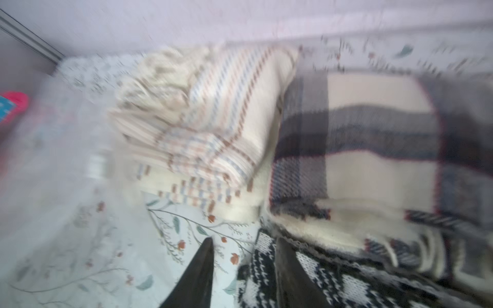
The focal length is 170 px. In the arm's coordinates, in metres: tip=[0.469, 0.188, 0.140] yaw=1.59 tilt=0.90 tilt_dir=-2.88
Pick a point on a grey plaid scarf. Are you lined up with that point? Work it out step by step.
Grey plaid scarf: at (373, 138)
Going straight down, the gripper lands at: (270, 241)
Offset right in the image ≈ 0.101 m
Offset up in the image ≈ 0.081 m
Image right, in the arm's axes = (cos(yaw), sin(yaw)) = (cos(1.59), sin(1.59)) = (-0.019, 1.000)
Image up, in the arm's axes = (-sin(yaw), cos(yaw)) = (-1.000, -0.019)
Move = offset right * image right + offset up * image up = 0.101 * (-0.019, 1.000) + 0.081 * (-1.000, -0.019) = (-0.083, 0.099) m
Goal = tip + move = (0.469, 0.188) + (-0.083, 0.099) = (0.386, 0.287) m
Distance to move = sqrt((-0.083)^2 + 0.099^2) = 0.129 m
Lined up (within 0.02 m)? 0.129 >= 0.02, so no
